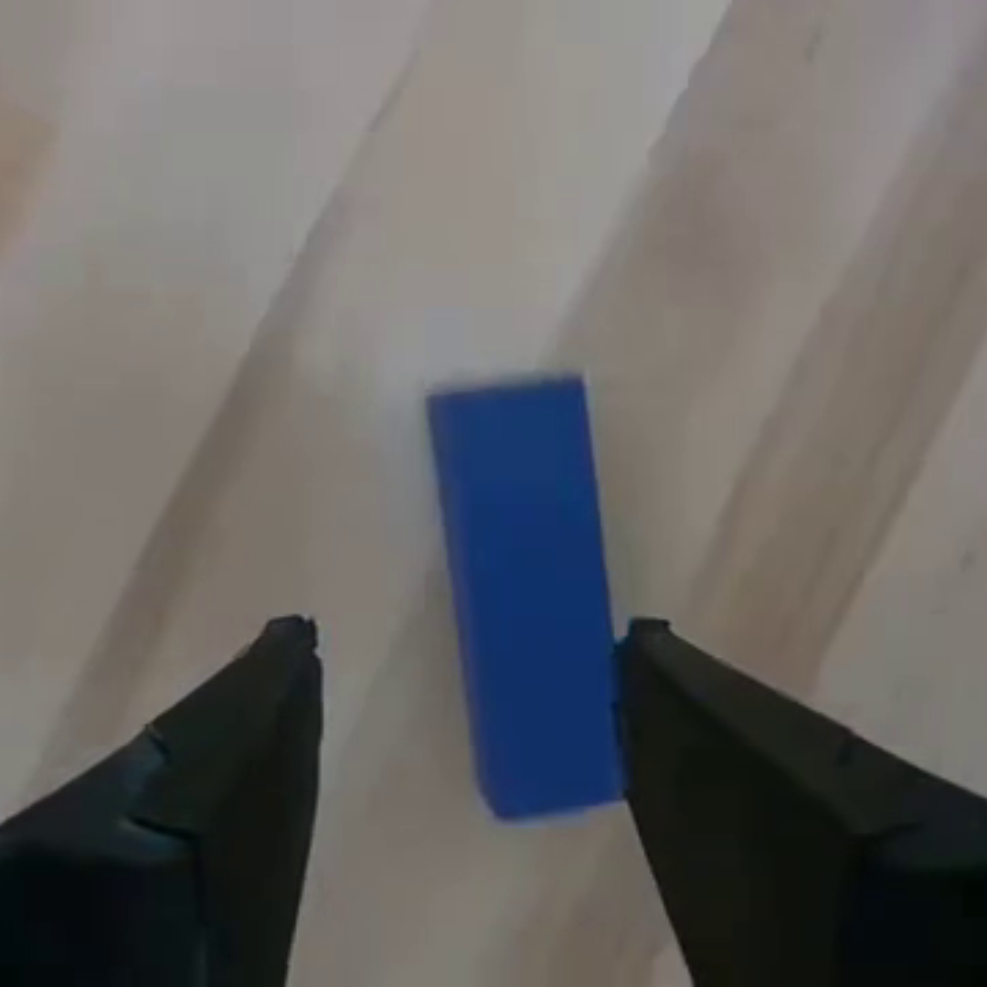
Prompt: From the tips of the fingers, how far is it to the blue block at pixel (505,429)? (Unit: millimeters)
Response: 51 millimetres

